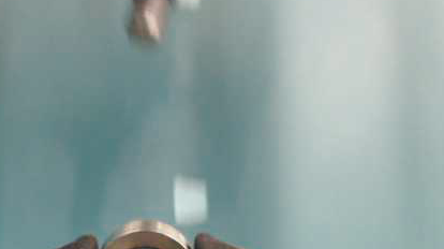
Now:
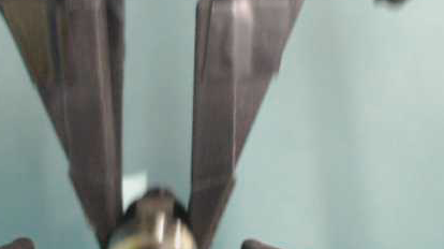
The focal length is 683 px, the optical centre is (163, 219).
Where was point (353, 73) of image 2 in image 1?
out of view
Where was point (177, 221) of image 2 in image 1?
moved
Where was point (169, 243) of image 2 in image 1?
moved
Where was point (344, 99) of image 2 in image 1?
out of view
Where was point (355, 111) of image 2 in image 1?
out of view
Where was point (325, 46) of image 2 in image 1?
out of view
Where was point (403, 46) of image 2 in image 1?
out of view
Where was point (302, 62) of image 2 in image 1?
out of view
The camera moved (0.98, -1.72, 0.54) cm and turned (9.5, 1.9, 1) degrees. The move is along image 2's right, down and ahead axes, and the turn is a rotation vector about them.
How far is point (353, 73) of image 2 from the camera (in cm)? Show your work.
Match in image 1: out of view, so can't triangulate
Depth by eye ≈ 27.9 cm
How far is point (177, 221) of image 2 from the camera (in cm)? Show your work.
Match in image 1: it moved, so can't triangulate
Depth by eye ≈ 14.3 cm
